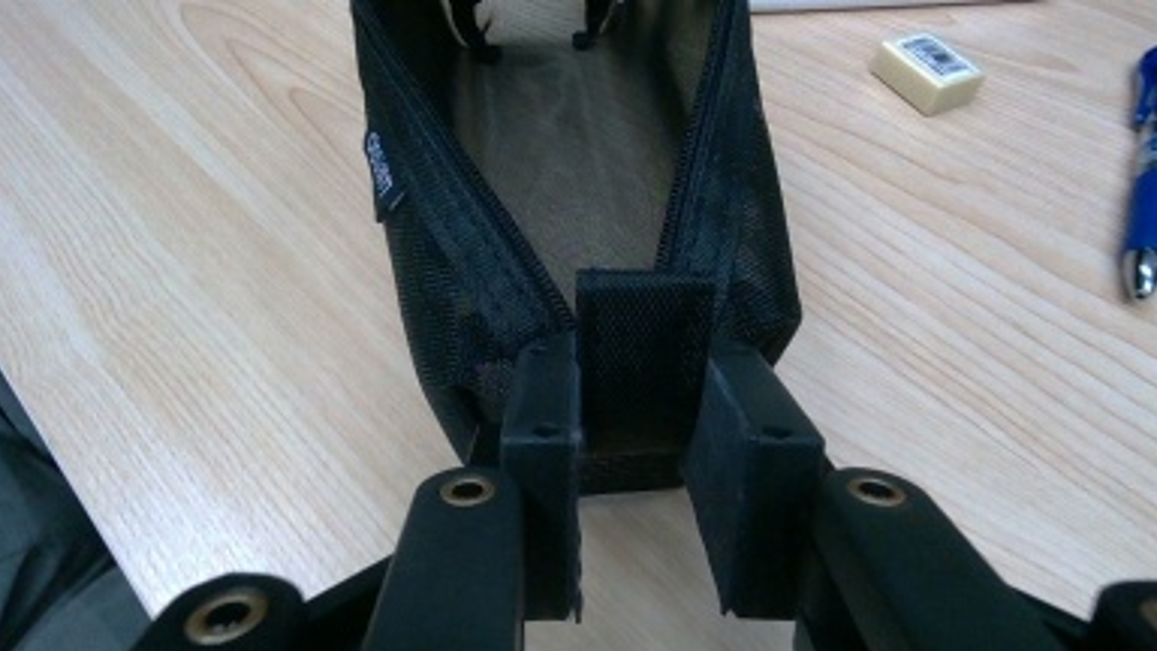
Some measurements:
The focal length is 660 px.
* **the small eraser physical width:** 24 millimetres
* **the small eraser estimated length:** 35 millimetres
